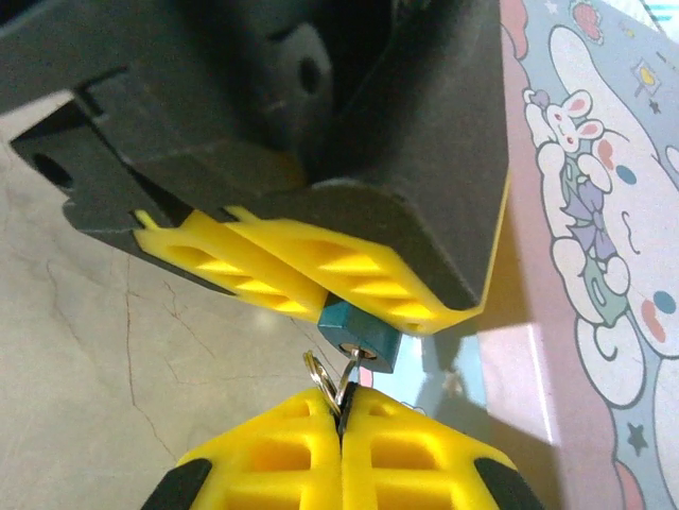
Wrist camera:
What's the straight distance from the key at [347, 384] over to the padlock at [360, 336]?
13mm
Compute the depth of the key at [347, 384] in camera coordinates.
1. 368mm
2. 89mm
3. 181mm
2
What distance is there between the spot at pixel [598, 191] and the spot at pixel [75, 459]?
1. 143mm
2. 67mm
1
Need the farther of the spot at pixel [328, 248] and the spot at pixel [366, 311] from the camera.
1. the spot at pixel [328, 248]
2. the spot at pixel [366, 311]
2
